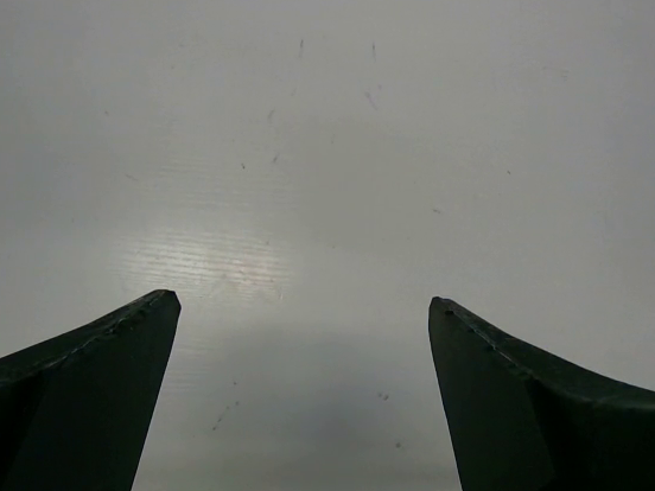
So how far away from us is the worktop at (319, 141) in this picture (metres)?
0.394 metres
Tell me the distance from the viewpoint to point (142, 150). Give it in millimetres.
372 millimetres
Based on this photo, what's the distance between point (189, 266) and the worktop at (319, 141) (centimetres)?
14.8 centimetres
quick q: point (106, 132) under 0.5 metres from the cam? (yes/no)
Yes
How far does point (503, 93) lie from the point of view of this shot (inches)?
16.7 inches
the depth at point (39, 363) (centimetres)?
8.5 centimetres
